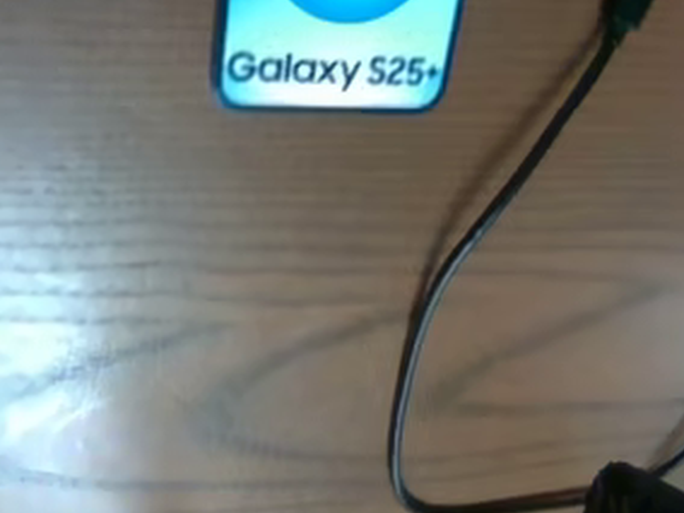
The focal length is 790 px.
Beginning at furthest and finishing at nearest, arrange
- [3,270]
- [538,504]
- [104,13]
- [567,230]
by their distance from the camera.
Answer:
[538,504] → [567,230] → [3,270] → [104,13]

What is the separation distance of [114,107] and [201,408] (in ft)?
0.393

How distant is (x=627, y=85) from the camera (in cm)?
29.3

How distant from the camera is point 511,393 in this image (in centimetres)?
34.6

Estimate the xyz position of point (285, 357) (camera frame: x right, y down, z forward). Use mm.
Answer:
(-22, 37, 291)

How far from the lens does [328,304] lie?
0.944 feet

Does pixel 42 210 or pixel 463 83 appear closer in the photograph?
pixel 42 210

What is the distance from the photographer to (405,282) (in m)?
0.296

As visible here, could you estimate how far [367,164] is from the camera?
0.267m

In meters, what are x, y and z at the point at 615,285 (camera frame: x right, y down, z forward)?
(0.108, 0.011, 0.338)

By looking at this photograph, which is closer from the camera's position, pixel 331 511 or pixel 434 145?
pixel 434 145

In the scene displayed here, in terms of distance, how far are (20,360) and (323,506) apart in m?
0.149

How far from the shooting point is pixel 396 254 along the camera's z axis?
0.948 ft

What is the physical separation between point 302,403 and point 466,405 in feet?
0.245

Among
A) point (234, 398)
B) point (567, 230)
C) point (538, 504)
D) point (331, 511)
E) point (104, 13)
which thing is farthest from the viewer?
point (538, 504)

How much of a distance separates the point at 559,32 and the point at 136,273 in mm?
161

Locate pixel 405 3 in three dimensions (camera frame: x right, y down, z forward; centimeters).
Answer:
(1.8, -7.5, 23.6)

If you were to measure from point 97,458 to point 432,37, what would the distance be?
0.187 metres

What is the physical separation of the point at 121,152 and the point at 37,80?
0.033m

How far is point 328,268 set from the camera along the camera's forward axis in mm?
280

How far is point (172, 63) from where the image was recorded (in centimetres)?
22.5

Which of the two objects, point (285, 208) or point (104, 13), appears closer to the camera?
point (104, 13)

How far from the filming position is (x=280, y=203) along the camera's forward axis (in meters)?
0.261
